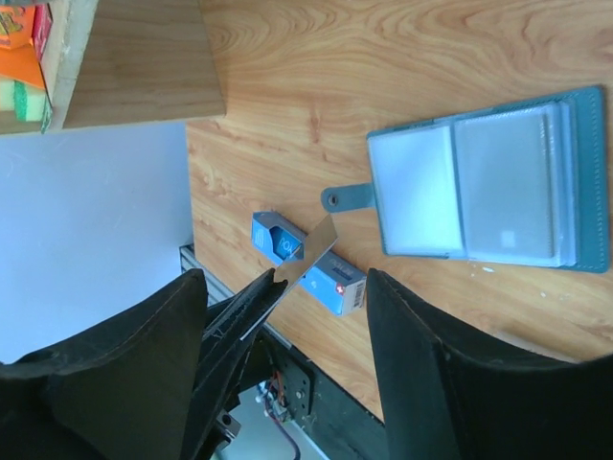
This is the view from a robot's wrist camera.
- How much distance separates the camera from the grey credit card seen at 508,184? Give it in millimetres. Just the number.
= 256
- How far must the arm move sideways so the gripper is aligned with the grey credit card seen at 508,184? Give it in millimetres. Just the number. Count right as positive.
= 144
